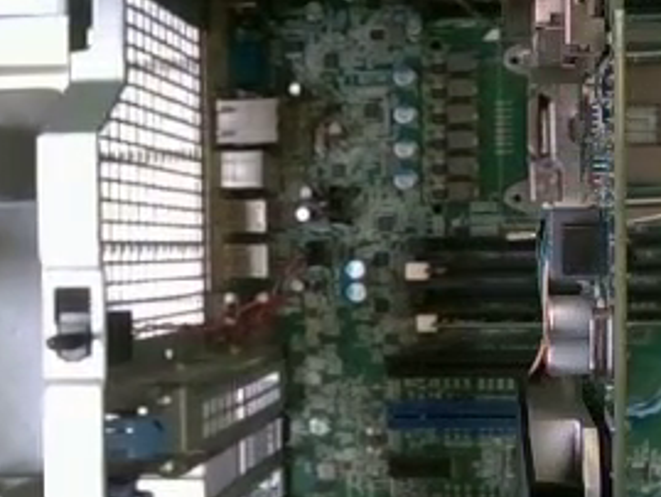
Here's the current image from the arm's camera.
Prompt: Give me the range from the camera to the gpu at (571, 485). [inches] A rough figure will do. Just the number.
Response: 6

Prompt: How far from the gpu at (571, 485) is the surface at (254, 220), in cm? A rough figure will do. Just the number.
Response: 26

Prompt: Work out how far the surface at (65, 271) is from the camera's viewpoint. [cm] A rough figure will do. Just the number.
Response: 27

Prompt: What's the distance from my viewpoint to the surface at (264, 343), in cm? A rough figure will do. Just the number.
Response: 40

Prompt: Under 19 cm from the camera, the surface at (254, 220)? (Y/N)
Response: N

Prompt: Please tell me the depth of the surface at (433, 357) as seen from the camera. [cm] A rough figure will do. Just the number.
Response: 39

